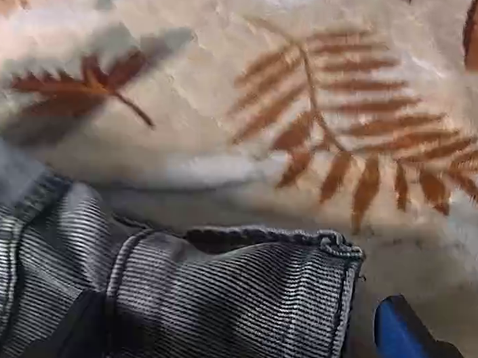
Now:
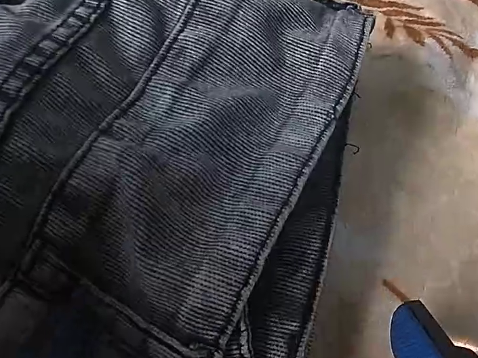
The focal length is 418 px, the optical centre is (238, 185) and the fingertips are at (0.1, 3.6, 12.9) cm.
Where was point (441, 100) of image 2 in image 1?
[476, 294]
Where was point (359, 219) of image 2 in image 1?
out of view
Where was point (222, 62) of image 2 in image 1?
out of view
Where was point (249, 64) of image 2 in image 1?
out of view
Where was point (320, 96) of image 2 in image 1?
out of view
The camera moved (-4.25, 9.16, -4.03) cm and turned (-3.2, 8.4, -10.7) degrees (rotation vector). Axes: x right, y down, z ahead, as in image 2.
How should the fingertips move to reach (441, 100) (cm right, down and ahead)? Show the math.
Same point in image 1: (476, 294)
Lens distortion: too large to triangulate
Estimated depth ≈ 19.4 cm
Right of the camera ≈ 10.5 cm
Down from the camera ≈ -4.4 cm
Offset = (right, down, depth) − fingertips = (10.5, -4.4, 19.4) − (0.1, 3.6, 12.9) = (10.4, -8.0, 6.5) cm
Is that point where the fingertips would close? no
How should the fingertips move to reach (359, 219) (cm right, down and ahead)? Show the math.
Same point in image 1: out of view, so can't triangulate
Estimated depth ≈ 15.6 cm
Right of the camera ≈ 4.7 cm
Down from the camera ≈ 1.3 cm
Offset = (right, down, depth) − fingertips = (4.7, 1.3, 15.6) − (0.1, 3.6, 12.9) = (4.6, -2.3, 2.7) cm
Is that point where the fingertips would close? no
